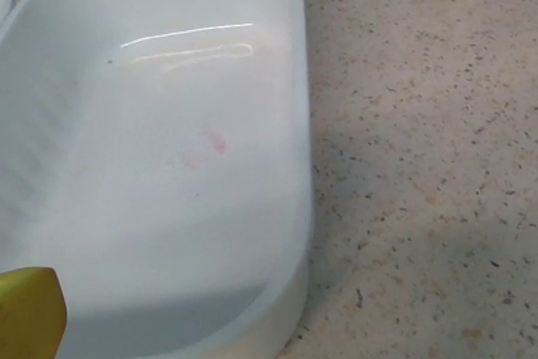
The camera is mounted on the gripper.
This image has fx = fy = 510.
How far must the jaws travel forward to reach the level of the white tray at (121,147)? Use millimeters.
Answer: Approx. 176 millimeters.
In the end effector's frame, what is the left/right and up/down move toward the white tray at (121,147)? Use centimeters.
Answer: Left by 10.6 centimeters; down by 7.5 centimeters.
